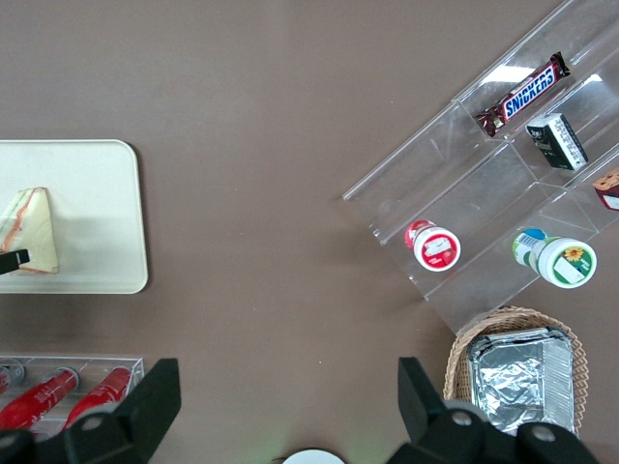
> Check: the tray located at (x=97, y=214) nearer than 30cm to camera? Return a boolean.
False
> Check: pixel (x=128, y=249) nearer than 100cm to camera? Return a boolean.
True
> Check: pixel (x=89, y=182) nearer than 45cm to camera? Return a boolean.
False
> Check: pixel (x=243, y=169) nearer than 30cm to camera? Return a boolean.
False
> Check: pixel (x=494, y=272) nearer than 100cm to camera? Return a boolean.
True
